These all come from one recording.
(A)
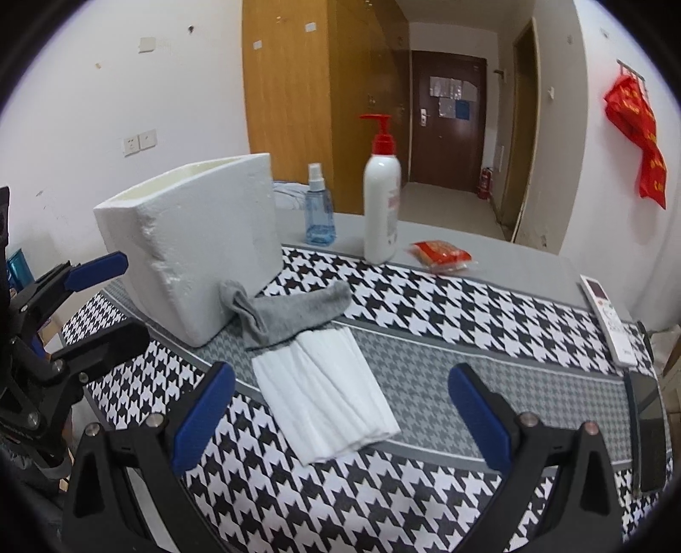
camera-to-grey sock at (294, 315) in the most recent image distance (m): 0.257
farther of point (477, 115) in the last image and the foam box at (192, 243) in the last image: point (477, 115) in the last image
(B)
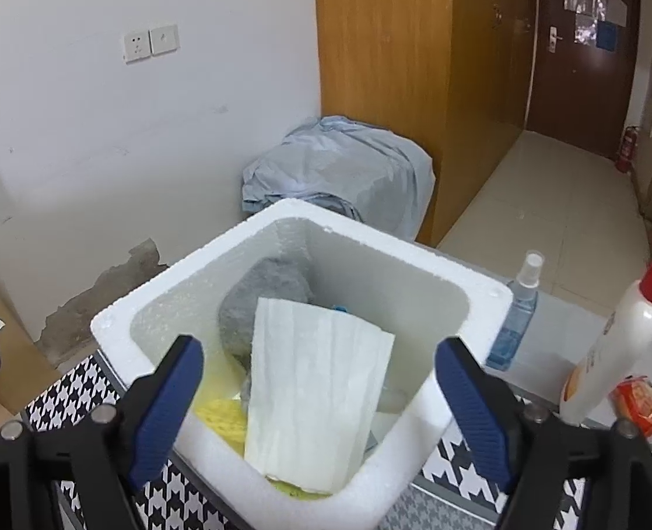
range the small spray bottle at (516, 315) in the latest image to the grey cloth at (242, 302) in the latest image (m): 0.230
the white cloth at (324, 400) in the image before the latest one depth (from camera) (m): 0.187
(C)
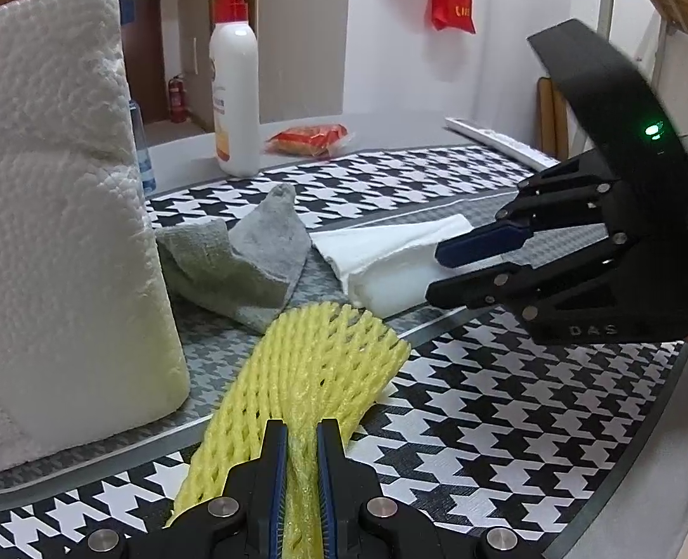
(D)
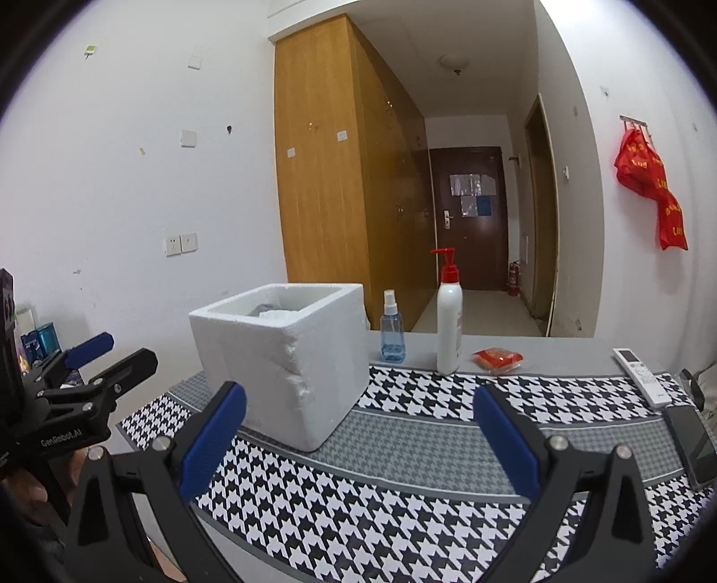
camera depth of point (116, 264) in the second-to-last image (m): 0.099
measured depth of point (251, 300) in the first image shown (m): 0.297
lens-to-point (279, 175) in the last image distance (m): 1.585
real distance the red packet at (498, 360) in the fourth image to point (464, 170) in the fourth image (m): 3.696
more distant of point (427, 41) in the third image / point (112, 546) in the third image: point (427, 41) in the third image
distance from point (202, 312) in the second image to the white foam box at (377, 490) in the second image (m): 0.156
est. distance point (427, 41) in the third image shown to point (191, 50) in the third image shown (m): 2.248
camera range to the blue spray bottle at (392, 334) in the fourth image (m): 0.479
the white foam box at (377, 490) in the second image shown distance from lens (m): 0.110
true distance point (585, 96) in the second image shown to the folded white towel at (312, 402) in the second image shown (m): 3.729
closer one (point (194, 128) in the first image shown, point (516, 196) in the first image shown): point (194, 128) in the first image shown
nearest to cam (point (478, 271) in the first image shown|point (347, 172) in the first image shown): point (478, 271) in the first image shown
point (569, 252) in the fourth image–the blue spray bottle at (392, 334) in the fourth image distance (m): 1.659
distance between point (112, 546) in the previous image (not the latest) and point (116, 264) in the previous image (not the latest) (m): 0.077
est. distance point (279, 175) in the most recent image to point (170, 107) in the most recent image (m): 0.876
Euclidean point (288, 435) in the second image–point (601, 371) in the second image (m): 0.245
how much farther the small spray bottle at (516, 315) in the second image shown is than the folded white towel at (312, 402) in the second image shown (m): 0.073
